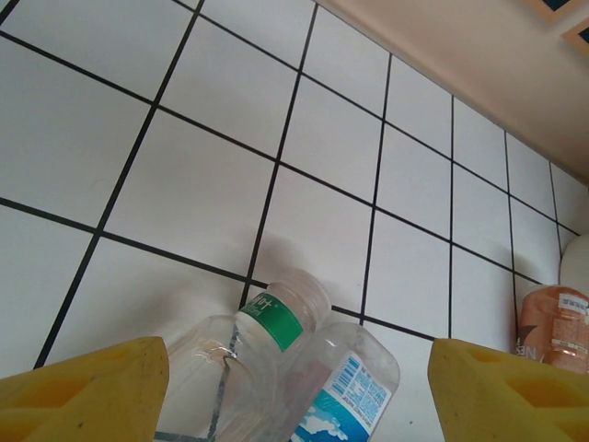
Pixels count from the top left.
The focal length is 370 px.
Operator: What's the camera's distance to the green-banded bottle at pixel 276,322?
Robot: 0.203 metres.
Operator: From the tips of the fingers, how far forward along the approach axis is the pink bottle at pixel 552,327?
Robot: 0.188 metres.
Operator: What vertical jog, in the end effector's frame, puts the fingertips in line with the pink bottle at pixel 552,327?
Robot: Down by 0.162 metres.
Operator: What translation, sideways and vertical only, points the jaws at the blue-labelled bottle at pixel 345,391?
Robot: Right by 0.028 metres and down by 0.102 metres.
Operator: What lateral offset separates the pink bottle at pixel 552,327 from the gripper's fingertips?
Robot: Right by 0.237 metres.
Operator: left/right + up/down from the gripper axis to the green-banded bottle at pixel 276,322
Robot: Left by 0.011 metres and down by 0.068 metres.
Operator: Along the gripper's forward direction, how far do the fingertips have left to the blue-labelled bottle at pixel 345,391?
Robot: 0.070 metres.
